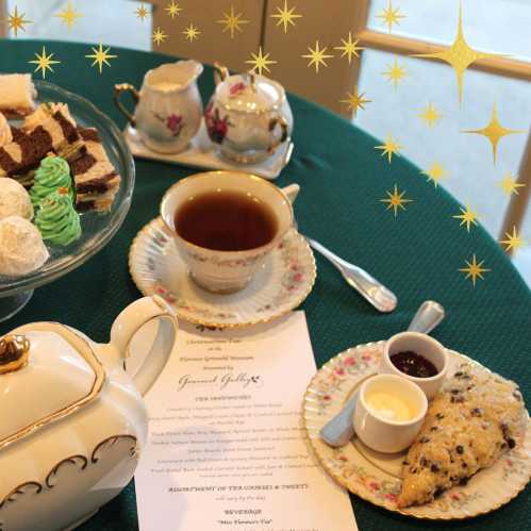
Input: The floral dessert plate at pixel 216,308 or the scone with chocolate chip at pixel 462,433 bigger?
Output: The floral dessert plate.
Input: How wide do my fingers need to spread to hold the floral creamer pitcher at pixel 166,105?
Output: Approx. 0.080 m.
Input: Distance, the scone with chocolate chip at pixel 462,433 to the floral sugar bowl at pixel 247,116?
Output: Approx. 0.348 m.
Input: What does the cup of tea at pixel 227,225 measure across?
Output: Approx. 0.102 m.
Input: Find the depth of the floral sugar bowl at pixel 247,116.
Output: Approx. 0.957 m.
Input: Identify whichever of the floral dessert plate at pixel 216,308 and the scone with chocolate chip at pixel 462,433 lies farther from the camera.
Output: The floral dessert plate.
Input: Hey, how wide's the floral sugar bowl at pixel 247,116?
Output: Approx. 0.090 m.
